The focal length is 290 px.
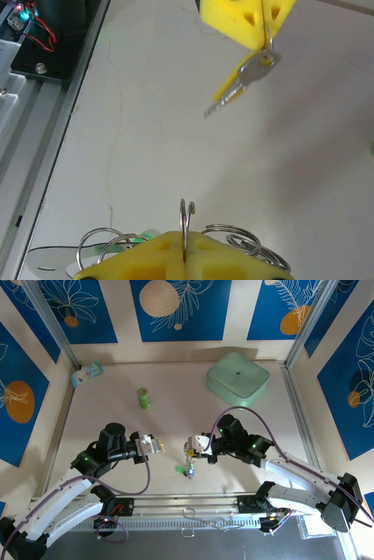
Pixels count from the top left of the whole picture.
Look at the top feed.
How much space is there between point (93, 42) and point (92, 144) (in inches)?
6.46

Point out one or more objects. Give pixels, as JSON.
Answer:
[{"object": "yellow key", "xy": [236, 86]}]

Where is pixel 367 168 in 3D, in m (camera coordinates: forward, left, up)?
(0.392, -0.247, -0.039)

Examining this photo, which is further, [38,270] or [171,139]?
[171,139]

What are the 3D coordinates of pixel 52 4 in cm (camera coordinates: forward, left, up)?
(32.6, 15.5, 15.6)

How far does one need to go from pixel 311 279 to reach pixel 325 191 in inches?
4.33

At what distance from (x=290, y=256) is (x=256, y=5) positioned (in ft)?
0.861

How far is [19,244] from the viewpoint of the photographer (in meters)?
0.245

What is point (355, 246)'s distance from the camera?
1.063ft

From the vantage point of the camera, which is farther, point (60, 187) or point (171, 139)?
point (171, 139)

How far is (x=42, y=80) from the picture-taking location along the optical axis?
339mm

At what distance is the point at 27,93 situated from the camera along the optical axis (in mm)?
326

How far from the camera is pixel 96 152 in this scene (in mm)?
308

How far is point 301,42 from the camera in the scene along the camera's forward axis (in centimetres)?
51.4

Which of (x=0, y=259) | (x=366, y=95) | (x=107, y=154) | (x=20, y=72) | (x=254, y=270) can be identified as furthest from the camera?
(x=366, y=95)

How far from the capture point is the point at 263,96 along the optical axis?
1.368 feet

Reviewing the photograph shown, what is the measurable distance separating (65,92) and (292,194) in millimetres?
297

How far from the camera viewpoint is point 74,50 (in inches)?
14.32
